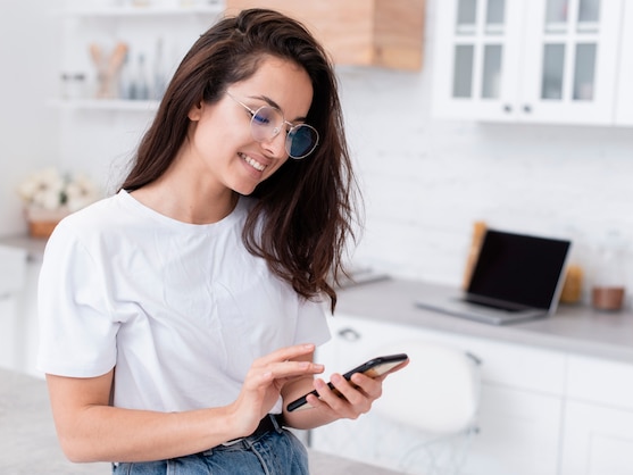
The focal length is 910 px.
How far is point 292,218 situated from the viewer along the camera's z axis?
1689 mm

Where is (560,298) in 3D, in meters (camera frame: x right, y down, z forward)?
(0.90, 0.22, 3.35)

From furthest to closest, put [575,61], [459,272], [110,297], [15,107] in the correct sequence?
[15,107], [459,272], [575,61], [110,297]

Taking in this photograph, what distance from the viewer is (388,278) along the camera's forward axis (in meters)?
3.80

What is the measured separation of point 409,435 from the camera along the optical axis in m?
3.19

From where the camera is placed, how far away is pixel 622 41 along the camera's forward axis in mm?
2908

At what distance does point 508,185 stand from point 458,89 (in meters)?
0.46

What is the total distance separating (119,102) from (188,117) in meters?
2.81

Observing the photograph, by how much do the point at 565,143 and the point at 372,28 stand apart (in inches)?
32.7

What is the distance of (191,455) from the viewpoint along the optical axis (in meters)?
1.43

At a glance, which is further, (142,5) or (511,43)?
(142,5)

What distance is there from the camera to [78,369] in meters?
1.32

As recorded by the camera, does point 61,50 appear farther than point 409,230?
Yes

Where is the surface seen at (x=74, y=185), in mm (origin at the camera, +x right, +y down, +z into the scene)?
(-1139, -243, 4303)

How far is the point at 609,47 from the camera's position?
2926 millimetres

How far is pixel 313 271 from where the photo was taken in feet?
5.46

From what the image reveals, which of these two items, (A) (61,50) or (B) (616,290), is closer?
(B) (616,290)

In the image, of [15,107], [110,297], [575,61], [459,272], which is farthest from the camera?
[15,107]

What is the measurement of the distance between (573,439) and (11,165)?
2.90 metres

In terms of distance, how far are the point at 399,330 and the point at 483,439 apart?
0.46 metres

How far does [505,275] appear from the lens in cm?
329

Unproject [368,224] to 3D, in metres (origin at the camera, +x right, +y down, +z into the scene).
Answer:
(0.22, -0.06, 3.88)

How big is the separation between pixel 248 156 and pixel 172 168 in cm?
14
